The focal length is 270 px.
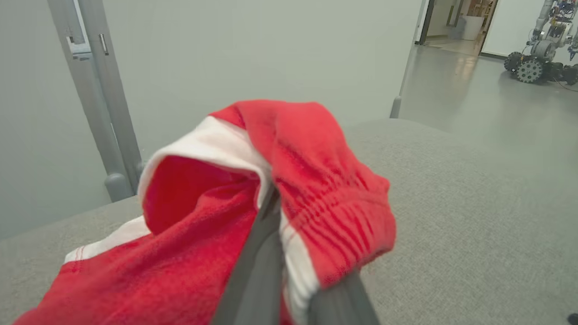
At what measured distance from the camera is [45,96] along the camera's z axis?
0.42m

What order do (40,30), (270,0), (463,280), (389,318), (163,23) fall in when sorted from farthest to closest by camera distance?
(270,0), (163,23), (40,30), (463,280), (389,318)

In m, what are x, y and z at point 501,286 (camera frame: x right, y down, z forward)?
(0.185, 0.108, 0.228)

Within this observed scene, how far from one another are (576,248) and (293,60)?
61.9 centimetres

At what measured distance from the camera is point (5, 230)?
465mm

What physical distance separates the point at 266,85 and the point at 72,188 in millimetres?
475

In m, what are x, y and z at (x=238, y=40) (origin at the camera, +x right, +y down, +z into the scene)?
(-0.109, -0.263, 0.579)

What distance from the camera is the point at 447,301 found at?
0.684ft

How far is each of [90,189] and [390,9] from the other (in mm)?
903

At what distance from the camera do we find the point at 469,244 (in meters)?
0.27

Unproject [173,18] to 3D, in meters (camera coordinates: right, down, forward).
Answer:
(-0.209, -0.262, 0.483)

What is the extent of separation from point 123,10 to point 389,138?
1.628ft

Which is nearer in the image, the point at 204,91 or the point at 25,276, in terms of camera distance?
the point at 25,276

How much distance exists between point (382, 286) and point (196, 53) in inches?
20.72

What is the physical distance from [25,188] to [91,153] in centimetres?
12.4

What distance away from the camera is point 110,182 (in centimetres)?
55.2

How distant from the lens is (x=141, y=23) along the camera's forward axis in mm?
457

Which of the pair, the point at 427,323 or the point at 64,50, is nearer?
the point at 427,323

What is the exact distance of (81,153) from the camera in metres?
0.50

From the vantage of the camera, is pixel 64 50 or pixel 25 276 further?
pixel 64 50

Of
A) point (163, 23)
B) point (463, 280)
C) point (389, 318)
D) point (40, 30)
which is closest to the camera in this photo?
point (389, 318)

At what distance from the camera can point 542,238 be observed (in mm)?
291

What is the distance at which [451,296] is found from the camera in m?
0.21
